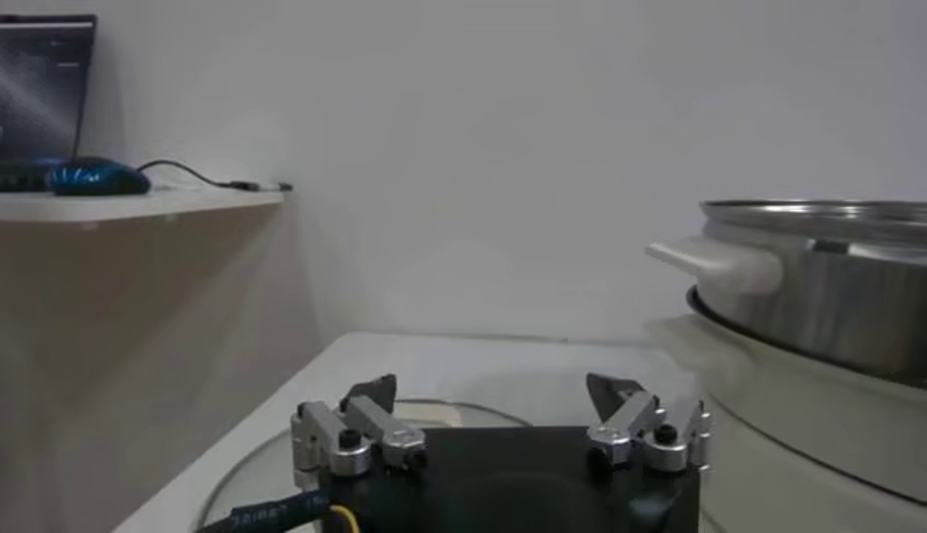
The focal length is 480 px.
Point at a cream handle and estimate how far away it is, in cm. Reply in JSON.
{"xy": [742, 268], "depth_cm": 25.6}
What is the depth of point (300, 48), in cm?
65.6
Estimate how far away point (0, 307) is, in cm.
77.8
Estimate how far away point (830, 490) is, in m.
0.24
